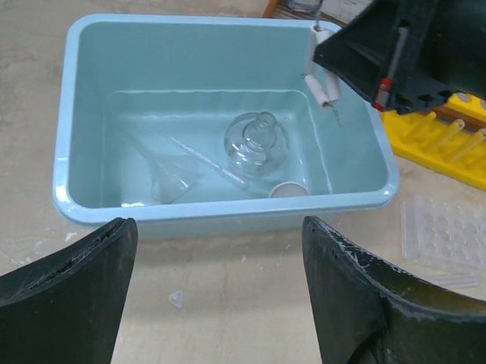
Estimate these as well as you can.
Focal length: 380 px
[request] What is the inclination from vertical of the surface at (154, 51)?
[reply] 2°.
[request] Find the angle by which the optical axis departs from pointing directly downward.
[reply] 26°.
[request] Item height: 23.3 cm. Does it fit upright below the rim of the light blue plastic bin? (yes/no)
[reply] No.
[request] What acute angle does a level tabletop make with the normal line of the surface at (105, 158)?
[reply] 10°.
